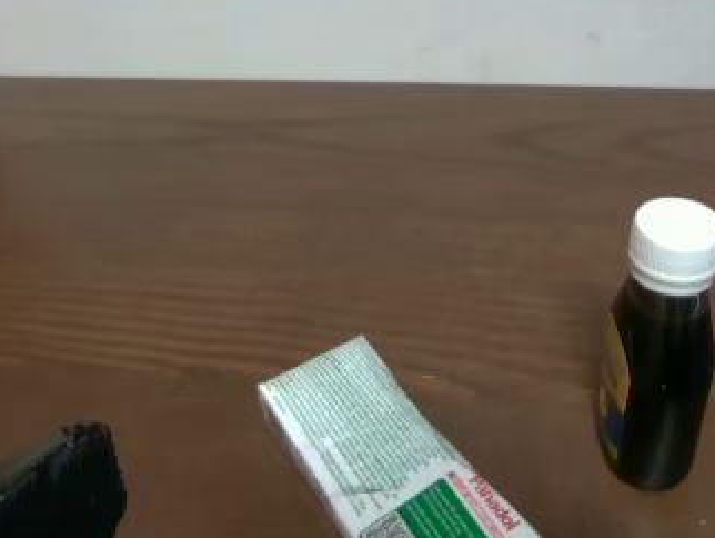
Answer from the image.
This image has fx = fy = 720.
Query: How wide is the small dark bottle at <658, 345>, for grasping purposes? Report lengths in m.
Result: 0.037 metres
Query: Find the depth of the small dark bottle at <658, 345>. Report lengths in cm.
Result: 24.2 centimetres
